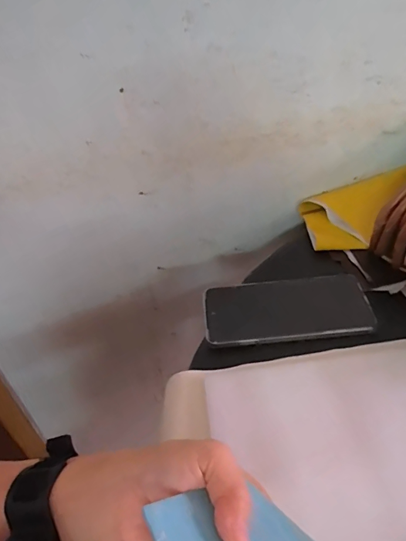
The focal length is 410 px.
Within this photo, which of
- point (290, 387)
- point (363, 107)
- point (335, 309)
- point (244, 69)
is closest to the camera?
point (290, 387)

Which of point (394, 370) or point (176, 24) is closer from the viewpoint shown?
point (394, 370)

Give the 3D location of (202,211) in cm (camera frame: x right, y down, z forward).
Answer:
(0.0, -8.2, 56.3)

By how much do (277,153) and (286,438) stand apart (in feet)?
1.192

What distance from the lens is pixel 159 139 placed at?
1.561 feet

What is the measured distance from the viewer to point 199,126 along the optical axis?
18.84 inches

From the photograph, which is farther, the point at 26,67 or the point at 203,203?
the point at 203,203

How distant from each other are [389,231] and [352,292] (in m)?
0.076

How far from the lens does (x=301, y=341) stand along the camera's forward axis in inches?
15.16

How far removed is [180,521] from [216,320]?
0.685ft

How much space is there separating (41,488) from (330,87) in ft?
1.661

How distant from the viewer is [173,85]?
44.3 cm

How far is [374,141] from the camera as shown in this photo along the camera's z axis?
1.808ft

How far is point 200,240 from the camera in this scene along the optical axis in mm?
591

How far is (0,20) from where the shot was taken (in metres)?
0.296

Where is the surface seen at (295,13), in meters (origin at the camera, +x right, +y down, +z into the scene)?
(0.101, -0.283, 0.447)

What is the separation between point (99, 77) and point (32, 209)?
0.580ft

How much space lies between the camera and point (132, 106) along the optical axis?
0.446m

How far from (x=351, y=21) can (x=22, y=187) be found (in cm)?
42.2

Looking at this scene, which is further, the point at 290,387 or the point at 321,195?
the point at 321,195

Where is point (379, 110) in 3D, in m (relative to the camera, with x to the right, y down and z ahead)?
(0.229, -0.207, 0.526)

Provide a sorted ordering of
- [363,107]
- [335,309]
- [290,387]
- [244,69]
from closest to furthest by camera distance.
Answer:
1. [290,387]
2. [335,309]
3. [244,69]
4. [363,107]

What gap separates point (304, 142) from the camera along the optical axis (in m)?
0.537
